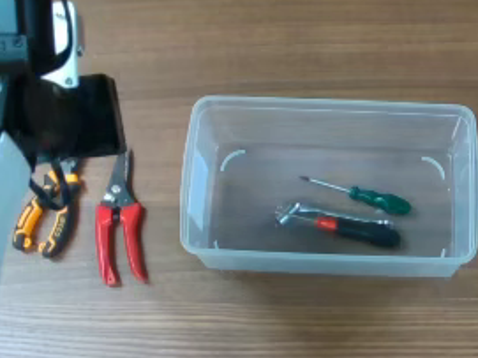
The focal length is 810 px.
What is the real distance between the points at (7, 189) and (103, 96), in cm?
20.5
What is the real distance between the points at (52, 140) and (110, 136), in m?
0.08
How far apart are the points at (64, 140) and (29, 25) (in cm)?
9.5
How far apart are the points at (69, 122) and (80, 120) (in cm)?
2.6
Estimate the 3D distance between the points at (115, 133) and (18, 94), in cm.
17.4
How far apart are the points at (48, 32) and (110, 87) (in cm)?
9.6
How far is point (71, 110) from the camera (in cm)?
62.5
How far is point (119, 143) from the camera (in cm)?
67.7
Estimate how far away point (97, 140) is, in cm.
67.7
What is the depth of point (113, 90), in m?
0.68
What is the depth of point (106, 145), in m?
0.68
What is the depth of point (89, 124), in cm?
67.3
